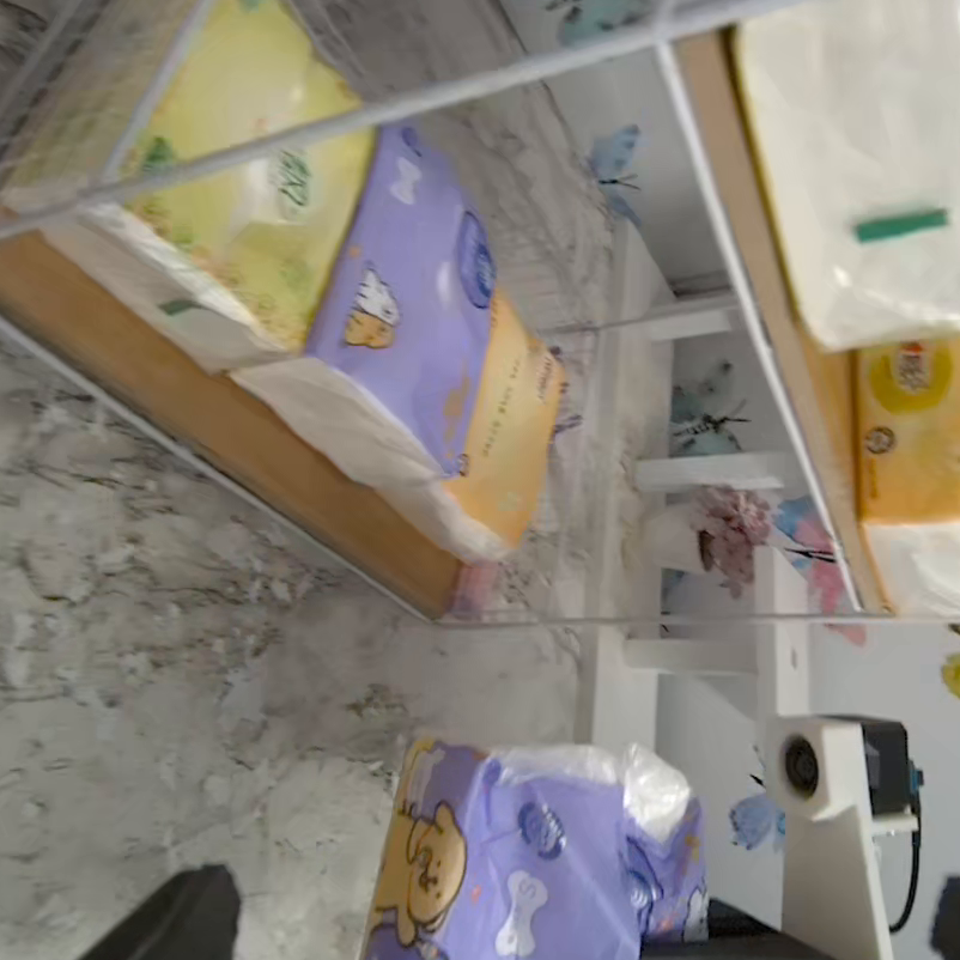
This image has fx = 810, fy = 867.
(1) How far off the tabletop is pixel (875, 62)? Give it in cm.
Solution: It's 27.4 centimeters up.
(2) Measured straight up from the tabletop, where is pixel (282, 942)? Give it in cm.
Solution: Its height is 0.0 centimeters.
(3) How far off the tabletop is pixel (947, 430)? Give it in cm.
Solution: It's 28.3 centimeters up.
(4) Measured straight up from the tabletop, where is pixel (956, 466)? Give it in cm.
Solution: It's 28.5 centimeters up.
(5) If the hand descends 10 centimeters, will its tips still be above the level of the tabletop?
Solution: yep
